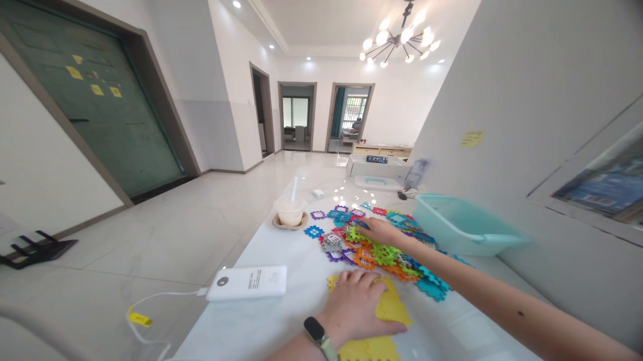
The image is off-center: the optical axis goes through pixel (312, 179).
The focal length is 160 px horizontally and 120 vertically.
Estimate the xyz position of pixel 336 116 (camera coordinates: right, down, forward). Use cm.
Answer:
(99.3, -351.4, 649.6)

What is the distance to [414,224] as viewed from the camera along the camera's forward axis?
54.2 centimetres

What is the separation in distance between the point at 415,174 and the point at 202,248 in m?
2.19

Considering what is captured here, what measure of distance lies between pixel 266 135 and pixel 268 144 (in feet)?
0.97

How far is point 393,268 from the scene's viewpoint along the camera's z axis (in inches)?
14.88

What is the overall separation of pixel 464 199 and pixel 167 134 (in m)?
3.19

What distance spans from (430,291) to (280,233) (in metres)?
0.41

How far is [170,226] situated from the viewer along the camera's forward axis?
5.603ft

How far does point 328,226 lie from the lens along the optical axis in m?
0.54

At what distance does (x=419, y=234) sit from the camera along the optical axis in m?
0.48

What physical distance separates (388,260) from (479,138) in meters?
0.62

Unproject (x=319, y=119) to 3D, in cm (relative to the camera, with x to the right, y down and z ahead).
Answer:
(15.0, -198.7, 391.0)

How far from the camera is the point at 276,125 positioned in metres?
4.05

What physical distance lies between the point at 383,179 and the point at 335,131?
24.328 ft

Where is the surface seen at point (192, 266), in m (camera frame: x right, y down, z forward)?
(-1.197, 1.142, 1.537)

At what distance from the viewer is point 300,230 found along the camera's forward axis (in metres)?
0.52

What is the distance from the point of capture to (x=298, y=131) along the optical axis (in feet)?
22.28

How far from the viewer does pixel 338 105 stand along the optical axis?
6530mm
